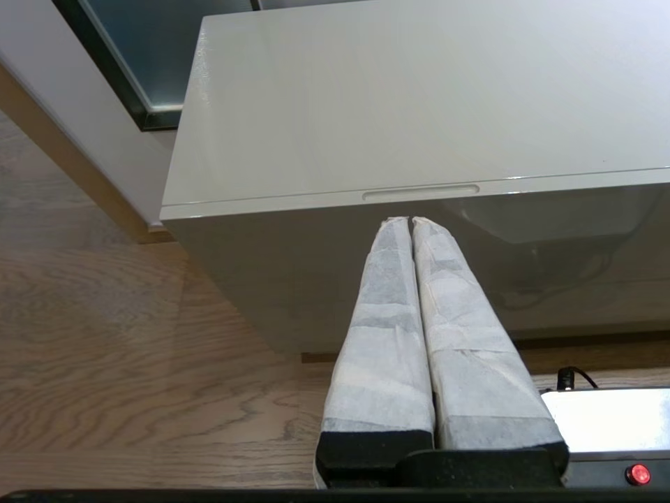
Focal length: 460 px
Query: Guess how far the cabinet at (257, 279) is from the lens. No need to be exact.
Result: 0.63 meters
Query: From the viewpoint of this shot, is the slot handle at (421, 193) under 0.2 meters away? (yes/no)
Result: No
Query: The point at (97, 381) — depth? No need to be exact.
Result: 1.07 meters
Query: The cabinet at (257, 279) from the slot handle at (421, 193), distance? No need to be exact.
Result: 0.27 meters
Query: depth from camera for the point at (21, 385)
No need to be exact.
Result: 1.10 meters
